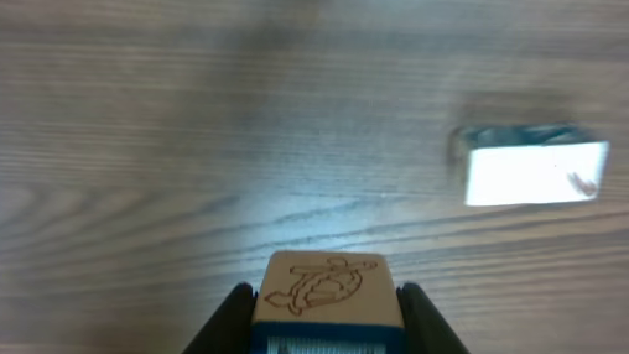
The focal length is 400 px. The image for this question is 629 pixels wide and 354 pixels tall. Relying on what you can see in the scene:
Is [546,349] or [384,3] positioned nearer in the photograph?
[384,3]

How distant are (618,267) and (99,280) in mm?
316

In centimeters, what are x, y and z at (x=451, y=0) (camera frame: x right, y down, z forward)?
(6.2, -7.9, 17.7)

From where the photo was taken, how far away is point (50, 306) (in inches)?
10.22

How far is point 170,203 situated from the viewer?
0.225 meters

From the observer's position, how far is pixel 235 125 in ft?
0.672

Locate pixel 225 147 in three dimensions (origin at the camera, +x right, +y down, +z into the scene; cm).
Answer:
(-4.6, -1.5, 21.0)

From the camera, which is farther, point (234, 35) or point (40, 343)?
point (40, 343)

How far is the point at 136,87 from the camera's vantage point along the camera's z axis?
0.197 meters

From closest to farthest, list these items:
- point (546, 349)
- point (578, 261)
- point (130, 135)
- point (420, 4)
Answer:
point (420, 4) < point (130, 135) < point (578, 261) < point (546, 349)

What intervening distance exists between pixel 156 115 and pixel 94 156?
1.70 inches

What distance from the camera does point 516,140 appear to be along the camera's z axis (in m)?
0.185

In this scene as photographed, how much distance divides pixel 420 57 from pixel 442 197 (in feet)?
0.255

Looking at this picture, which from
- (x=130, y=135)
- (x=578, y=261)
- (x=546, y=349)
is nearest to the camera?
(x=130, y=135)

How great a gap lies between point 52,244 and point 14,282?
43 millimetres

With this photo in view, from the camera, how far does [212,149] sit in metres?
0.211

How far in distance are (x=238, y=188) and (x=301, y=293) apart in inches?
5.57

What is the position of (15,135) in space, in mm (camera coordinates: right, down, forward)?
(-155, -22, 209)

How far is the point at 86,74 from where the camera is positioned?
0.195m

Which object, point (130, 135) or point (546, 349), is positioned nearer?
point (130, 135)

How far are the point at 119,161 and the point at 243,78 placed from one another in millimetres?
82

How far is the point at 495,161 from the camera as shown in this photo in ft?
0.584

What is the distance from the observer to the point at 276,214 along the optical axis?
0.227 m
